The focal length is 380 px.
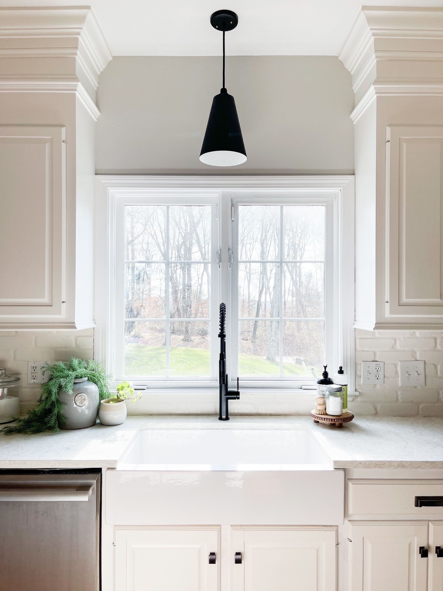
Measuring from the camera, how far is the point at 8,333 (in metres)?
1.91

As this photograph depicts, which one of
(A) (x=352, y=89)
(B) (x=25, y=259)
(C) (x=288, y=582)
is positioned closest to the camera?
(C) (x=288, y=582)

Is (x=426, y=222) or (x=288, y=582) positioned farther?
(x=426, y=222)

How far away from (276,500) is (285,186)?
4.63 ft

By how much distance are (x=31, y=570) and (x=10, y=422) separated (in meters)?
0.65

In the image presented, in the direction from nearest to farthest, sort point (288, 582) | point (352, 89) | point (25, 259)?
point (288, 582) < point (25, 259) < point (352, 89)

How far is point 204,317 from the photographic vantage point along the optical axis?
2049 millimetres

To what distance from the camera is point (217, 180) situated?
6.37ft

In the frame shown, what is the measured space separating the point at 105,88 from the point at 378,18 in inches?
50.7

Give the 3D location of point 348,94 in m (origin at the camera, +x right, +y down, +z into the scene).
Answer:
(0.64, -1.02, 1.94)

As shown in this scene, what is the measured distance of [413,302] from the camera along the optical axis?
1.64m

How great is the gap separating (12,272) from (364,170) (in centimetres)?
164

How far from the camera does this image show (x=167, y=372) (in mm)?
2039

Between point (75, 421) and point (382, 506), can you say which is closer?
point (382, 506)

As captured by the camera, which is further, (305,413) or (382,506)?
(305,413)

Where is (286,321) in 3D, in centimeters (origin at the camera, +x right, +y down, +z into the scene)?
(35, 14, 204)

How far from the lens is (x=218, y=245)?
203cm

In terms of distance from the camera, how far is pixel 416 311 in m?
1.64

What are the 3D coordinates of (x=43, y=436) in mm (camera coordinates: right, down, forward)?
(-754, 596, 1628)

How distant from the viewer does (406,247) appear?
5.39 ft

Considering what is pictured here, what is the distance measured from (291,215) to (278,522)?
1422 mm

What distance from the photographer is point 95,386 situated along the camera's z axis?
5.82 ft

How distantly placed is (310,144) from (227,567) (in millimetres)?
1886
